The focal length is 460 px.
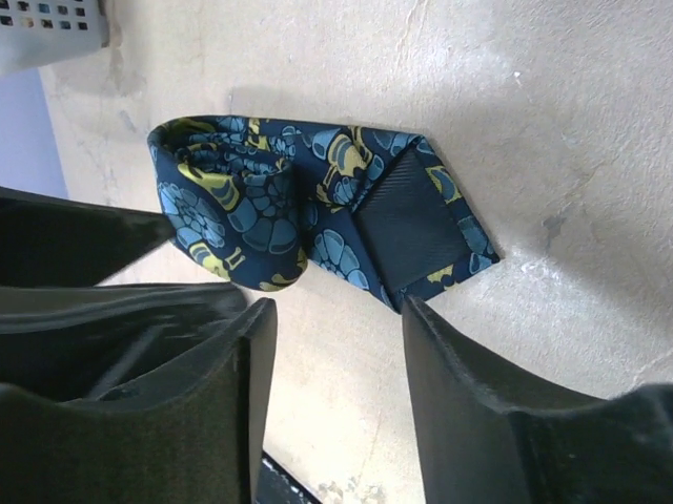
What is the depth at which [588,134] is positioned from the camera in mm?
138

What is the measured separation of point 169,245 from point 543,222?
0.337 meters

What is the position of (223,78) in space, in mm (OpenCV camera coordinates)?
(-68, -105, 278)

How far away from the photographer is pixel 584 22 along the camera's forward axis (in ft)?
0.430

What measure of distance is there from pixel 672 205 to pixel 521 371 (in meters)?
0.080

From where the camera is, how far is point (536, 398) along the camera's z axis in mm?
67

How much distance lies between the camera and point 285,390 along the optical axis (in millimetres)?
320

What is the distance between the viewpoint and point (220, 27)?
26.8cm

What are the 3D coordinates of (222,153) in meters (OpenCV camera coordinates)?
(-0.065, -0.055, 0.260)

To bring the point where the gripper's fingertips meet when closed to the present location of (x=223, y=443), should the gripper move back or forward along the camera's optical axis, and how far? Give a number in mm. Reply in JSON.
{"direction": "back", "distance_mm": 66}

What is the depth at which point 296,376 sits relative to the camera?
30.5 cm

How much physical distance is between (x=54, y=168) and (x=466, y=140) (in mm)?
650

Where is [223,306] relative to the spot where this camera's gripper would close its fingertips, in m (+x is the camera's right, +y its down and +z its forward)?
(-0.040, 0.001, 0.008)

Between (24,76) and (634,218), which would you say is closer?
(634,218)

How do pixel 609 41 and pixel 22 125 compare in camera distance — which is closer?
pixel 609 41

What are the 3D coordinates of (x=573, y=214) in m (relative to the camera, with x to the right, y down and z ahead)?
(0.077, -0.012, 0.147)

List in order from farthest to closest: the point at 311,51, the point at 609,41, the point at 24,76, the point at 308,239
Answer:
the point at 24,76
the point at 308,239
the point at 311,51
the point at 609,41

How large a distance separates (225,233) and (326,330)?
0.276 feet

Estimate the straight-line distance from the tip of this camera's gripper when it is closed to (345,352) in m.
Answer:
0.115

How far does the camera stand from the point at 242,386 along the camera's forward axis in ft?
0.320

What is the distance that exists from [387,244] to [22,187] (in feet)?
2.028

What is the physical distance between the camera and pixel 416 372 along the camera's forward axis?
0.393 ft

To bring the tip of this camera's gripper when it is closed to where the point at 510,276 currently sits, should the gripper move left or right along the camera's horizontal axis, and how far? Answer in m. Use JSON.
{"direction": "right", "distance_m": 0.064}

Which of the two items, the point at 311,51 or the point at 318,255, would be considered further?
the point at 318,255

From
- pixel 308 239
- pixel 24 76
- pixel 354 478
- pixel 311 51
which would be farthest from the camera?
pixel 24 76

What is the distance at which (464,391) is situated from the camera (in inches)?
2.94

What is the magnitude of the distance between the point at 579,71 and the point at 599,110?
13mm
